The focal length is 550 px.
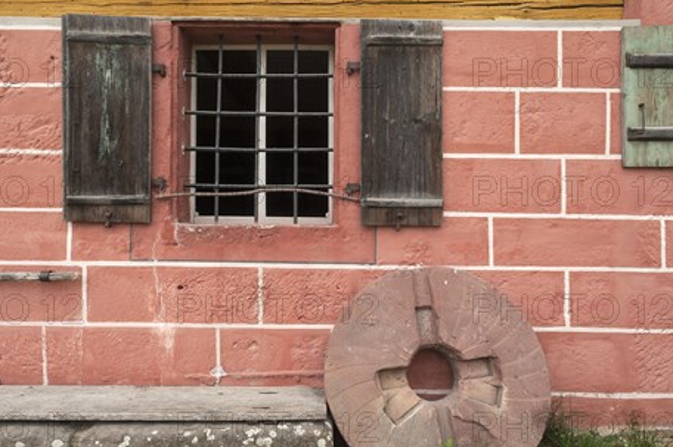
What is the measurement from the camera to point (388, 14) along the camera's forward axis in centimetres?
307

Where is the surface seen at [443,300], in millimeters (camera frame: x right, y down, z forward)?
(549, 396, 2827)

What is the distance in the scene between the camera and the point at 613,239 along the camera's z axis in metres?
3.05

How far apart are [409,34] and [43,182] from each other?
7.10 ft

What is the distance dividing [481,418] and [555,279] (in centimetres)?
88

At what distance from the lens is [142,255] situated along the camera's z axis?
298 cm

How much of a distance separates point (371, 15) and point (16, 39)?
76.9 inches

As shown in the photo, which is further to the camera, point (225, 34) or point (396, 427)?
point (225, 34)

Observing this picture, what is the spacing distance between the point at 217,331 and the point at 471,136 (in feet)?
5.79

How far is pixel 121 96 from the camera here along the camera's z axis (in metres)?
2.95

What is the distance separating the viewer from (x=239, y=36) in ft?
10.3

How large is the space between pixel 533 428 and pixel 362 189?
149cm

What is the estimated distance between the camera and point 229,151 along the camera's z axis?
3045 mm

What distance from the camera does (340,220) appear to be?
9.93 feet

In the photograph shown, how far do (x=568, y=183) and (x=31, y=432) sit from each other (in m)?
2.96

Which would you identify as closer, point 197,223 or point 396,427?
point 396,427

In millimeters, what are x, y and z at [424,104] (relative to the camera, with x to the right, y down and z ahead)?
(478, -653, 3014)

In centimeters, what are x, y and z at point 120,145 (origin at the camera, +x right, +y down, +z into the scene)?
(-118, -43, 296)

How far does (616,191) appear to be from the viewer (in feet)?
9.99

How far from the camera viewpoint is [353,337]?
109 inches
